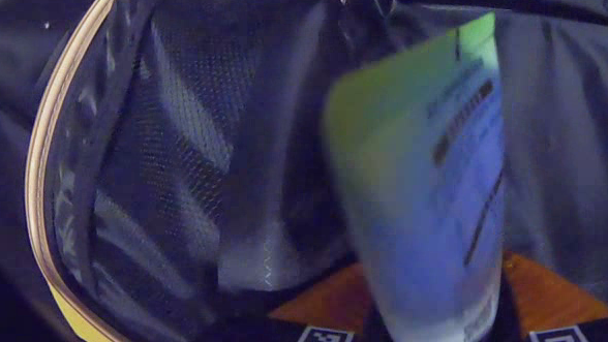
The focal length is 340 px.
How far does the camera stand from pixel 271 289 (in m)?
0.115

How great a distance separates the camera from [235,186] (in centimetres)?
12.6

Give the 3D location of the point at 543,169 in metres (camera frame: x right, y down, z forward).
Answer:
(0.131, 0.005, 0.150)

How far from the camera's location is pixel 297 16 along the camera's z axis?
0.135 m

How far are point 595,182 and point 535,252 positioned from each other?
0.061 meters

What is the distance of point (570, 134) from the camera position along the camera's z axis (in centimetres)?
14.5

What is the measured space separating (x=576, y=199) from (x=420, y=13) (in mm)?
170

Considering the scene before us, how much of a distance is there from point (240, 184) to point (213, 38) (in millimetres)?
120

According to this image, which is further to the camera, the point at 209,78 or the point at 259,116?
the point at 209,78

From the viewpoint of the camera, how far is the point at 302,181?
4.97 inches

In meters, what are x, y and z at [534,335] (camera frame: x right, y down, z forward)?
(0.050, 0.054, 0.062)

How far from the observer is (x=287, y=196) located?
0.122 m

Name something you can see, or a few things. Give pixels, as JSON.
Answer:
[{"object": "green tube", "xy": [425, 176]}]

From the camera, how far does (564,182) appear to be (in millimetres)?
145

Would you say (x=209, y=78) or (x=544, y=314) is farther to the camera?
(x=209, y=78)

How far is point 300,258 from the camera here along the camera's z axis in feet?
0.402

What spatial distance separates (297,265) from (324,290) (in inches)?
0.58

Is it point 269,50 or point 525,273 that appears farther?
point 269,50
